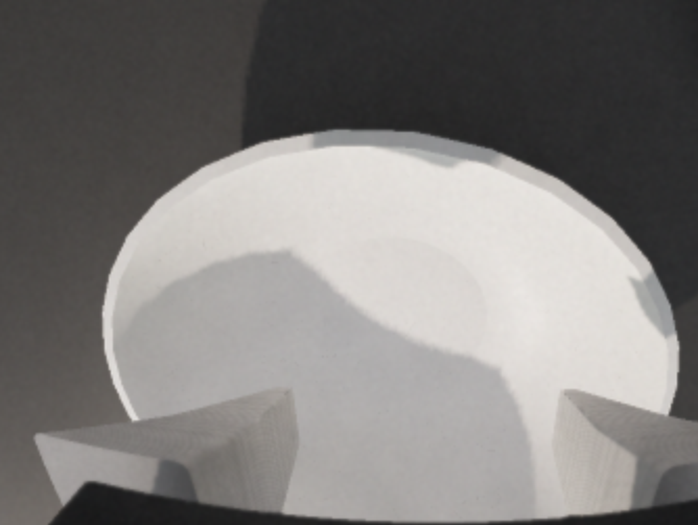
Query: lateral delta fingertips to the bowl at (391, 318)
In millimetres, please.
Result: Left by 12 mm
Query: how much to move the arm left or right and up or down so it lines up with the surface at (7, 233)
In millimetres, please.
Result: Left by 183 mm, up by 33 mm
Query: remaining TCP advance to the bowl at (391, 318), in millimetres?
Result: 61 mm
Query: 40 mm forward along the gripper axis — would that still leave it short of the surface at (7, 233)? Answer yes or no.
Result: Yes
